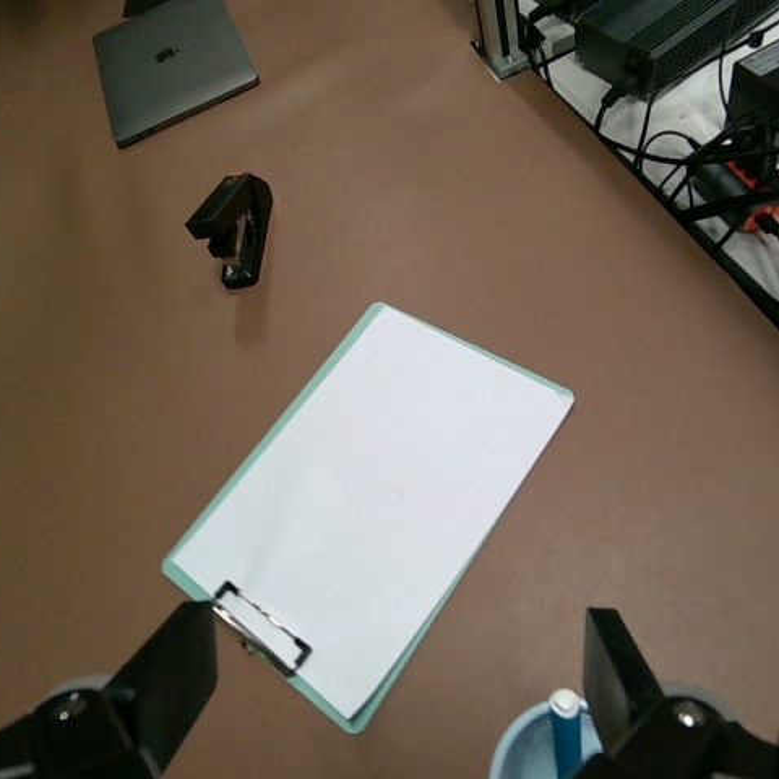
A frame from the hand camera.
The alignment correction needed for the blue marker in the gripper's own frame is 70 mm right and 111 mm down.
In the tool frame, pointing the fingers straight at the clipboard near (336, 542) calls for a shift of 74 mm left and 99 mm down.
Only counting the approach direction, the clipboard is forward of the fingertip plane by 329 mm.
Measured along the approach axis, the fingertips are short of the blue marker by 135 mm.
